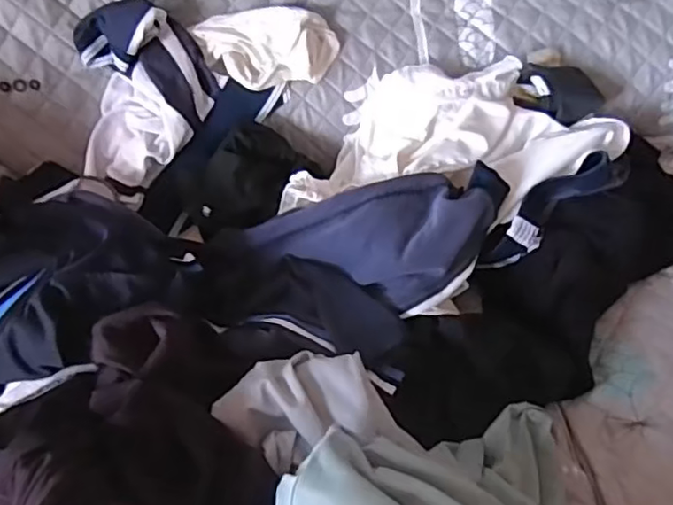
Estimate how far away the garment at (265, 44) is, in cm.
83.9
